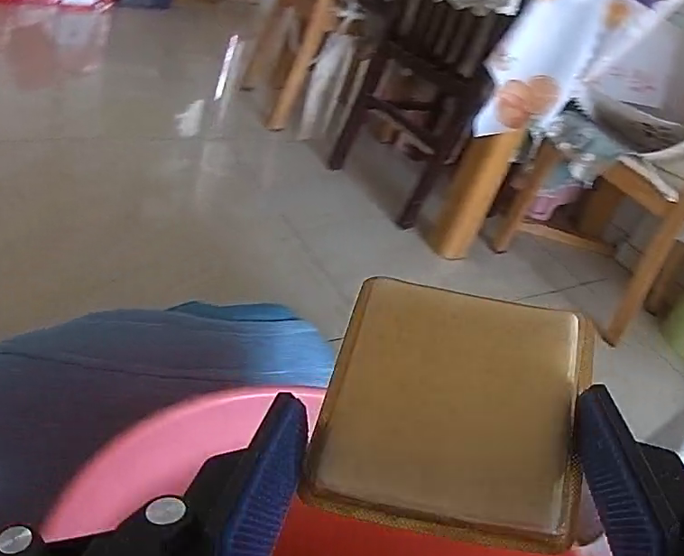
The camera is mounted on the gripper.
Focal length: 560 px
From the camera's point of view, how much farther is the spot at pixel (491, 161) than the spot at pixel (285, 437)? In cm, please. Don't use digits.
one hundred twelve centimetres
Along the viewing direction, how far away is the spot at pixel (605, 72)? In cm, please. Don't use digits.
one hundred twelve centimetres
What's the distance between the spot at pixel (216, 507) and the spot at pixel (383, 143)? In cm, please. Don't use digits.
one hundred eighty-six centimetres
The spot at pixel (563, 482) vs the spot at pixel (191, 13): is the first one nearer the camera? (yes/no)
yes
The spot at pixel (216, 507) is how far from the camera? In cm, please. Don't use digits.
eight centimetres
